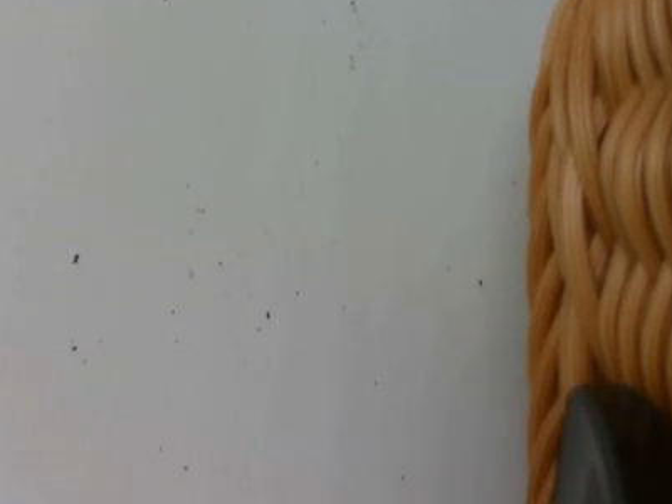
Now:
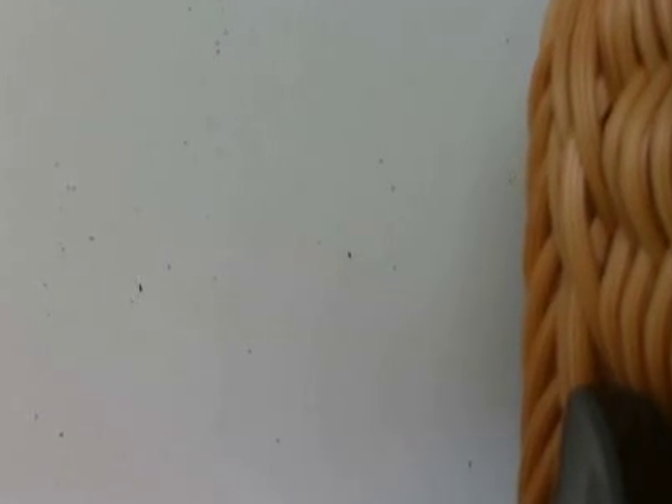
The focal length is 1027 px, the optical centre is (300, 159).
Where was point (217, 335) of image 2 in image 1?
[348, 366]
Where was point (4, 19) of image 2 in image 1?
[140, 33]
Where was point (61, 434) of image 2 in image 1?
[189, 468]
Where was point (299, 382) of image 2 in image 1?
[431, 417]
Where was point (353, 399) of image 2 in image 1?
[486, 436]
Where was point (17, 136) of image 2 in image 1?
[151, 156]
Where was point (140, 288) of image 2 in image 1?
[270, 316]
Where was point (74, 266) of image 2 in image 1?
[205, 292]
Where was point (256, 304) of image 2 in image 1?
[387, 335]
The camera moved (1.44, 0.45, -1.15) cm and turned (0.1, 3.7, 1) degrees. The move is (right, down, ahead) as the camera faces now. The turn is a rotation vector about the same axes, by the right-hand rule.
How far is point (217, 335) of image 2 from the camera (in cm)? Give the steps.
In image 1: (348, 366)
Lens distortion: small
With the camera's turn undone = (348, 366) rotated by (-0.1, -3.7, -1) degrees = (285, 367)
Shift in x = 285 - 217 = 68 px
Pixels from centre = 285 - 300 = -15 px
Depth = (focal length * move right - pixels from centre * move ahead) / shift = (1027 * 1.44 - (-15) * (-1.15)) / 68 = (1478.88 - 17.25) / 68 = 1461.63 / 68 = 21.5 cm
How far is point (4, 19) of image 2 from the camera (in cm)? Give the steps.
In image 1: (140, 33)
Lens distortion: small
With the camera's turn undone = (140, 33) rotated by (-0.1, -3.7, -1) degrees = (69, 37)
Shift in x = 69 - 4 = 65 px
Pixels from centre = 69 - 300 = -231 px
Depth = (focal length * move right - pixels from centre * move ahead) / shift = (1027 * 1.44 - (-231) * (-1.15)) / 65 = (1478.88 - 265.65) / 65 = 1213.23 / 65 = 18.7 cm
